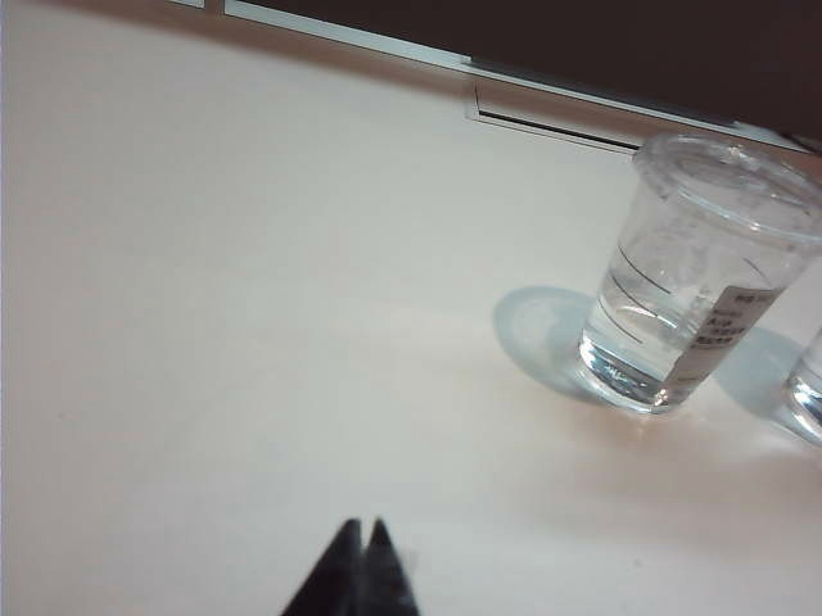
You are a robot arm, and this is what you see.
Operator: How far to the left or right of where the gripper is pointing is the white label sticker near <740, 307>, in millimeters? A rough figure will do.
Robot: Something like 147 mm to the right.
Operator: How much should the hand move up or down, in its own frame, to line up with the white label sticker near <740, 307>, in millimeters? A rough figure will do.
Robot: Move the gripper 45 mm down.
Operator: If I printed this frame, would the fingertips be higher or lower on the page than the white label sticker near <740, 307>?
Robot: In the frame, the fingertips appear lower than the white label sticker near <740, 307>.
